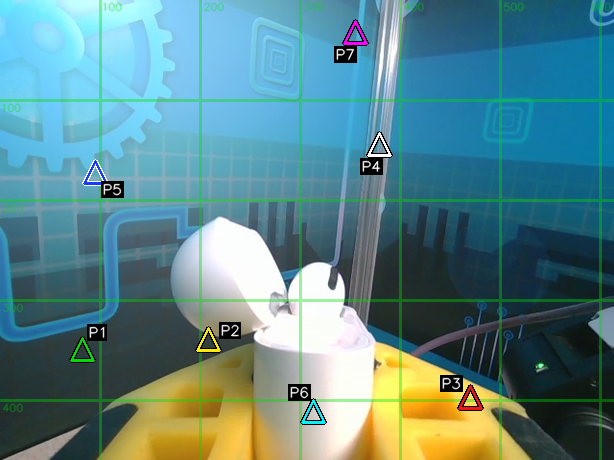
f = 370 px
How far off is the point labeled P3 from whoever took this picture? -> About 64 millimeters.
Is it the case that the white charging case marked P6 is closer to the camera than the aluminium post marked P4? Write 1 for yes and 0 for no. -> 1
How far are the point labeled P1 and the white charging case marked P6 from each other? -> About 541 millimeters.
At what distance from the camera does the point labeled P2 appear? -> About 632 millimeters.
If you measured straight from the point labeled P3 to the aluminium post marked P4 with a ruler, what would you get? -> About 787 millimeters.
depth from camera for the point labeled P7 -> About 739 millimeters.
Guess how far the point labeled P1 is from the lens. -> About 490 millimeters.
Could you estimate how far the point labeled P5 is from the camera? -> About 464 millimeters.
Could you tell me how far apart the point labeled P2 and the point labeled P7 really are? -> About 646 millimeters.
